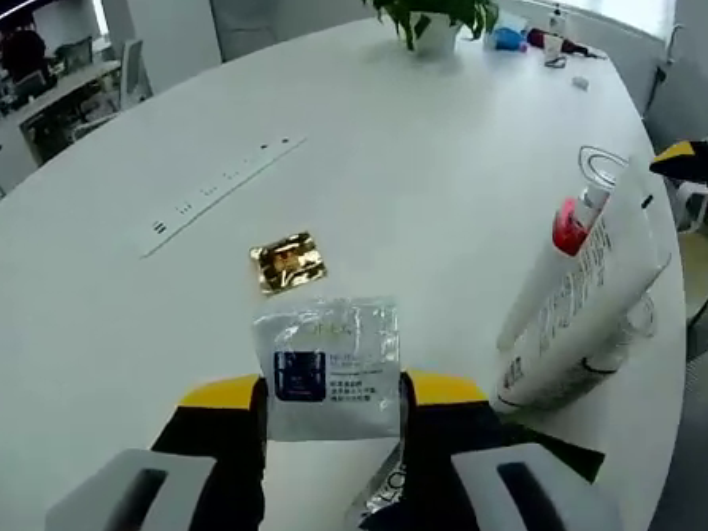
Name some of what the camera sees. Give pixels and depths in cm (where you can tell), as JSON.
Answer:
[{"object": "desk", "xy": [102, 318], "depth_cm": 28.0}, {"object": "clear sachet", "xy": [327, 368]}]

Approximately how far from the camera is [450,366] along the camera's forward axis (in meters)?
0.247

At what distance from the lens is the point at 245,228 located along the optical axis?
358mm

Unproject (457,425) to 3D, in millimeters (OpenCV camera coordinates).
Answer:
(26, 41, 75)

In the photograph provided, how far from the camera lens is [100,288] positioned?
0.306 metres

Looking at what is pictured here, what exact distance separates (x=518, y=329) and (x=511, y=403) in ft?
0.190

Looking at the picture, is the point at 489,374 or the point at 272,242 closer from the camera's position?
the point at 489,374

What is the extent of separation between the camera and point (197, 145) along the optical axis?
1.631 ft

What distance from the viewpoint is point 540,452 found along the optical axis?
0.060 metres

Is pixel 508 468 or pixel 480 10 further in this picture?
pixel 480 10

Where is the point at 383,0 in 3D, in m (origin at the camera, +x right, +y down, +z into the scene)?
(0.095, -0.713, 0.708)

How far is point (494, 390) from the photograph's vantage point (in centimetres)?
23.0

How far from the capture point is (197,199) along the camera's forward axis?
1.306 feet

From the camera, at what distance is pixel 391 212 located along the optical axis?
36.4 cm

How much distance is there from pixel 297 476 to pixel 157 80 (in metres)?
2.882

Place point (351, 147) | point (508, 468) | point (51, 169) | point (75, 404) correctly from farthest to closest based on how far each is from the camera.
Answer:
1. point (51, 169)
2. point (351, 147)
3. point (75, 404)
4. point (508, 468)

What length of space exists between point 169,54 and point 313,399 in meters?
2.937

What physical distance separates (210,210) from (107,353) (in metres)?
0.213
